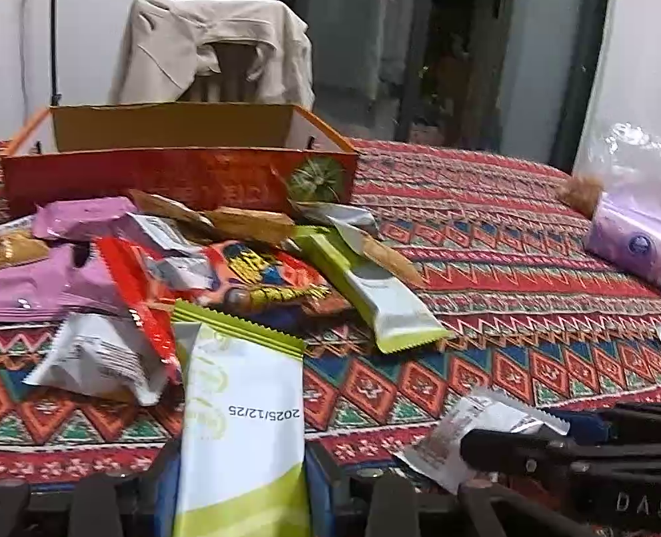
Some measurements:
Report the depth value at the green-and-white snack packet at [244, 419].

That's 129 mm.

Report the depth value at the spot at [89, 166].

That's 382 mm.

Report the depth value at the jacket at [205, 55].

That's 1239 mm.

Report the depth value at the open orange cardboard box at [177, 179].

That's 416 mm.

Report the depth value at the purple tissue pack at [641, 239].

That's 509 mm.

